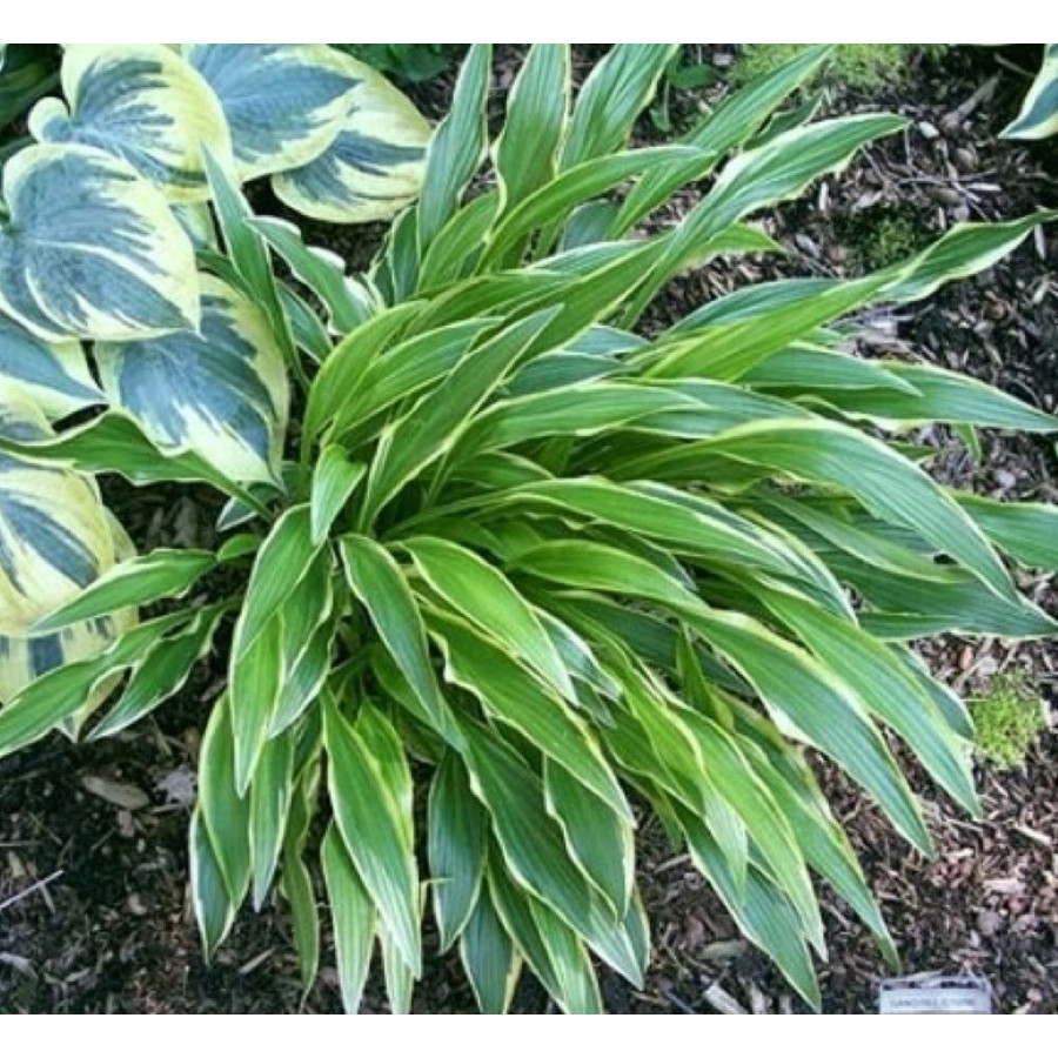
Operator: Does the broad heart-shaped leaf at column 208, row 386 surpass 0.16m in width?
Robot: no
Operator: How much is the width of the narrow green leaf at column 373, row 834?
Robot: 0.03m
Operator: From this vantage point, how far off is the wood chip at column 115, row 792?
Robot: 1.45m
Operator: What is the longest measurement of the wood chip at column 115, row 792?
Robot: 0.04m
